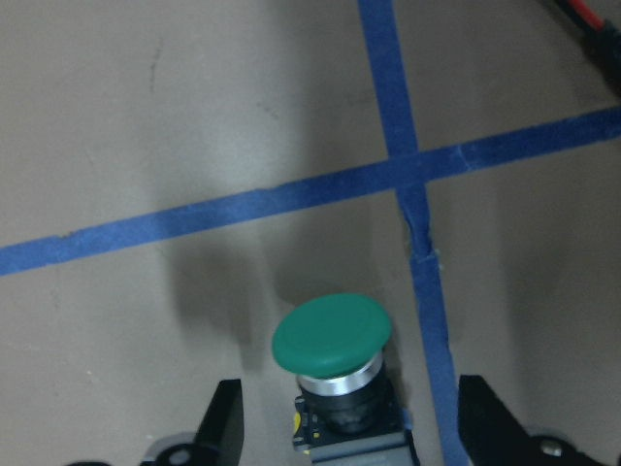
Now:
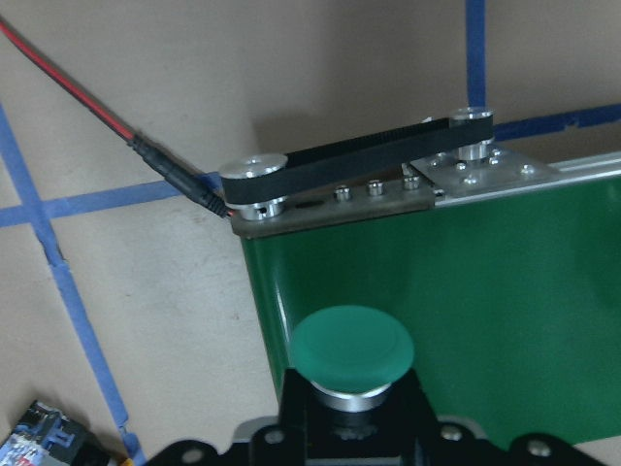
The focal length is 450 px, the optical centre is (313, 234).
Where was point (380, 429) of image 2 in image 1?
moved
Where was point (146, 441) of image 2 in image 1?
out of view
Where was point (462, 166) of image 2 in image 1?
out of view
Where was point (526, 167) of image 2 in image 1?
out of view
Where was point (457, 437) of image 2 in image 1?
on the gripper
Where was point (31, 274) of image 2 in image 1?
[380, 274]
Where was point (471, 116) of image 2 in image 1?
out of view
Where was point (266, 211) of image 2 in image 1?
out of view
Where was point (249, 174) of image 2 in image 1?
out of view
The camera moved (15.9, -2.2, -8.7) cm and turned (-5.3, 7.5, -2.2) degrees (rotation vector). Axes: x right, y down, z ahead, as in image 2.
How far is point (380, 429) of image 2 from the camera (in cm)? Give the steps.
Match in image 1: it moved, so can't triangulate
Estimated depth ≈ 13.4 cm
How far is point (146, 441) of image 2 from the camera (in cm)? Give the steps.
Match in image 1: out of view, so can't triangulate
Estimated depth ≈ 30.4 cm
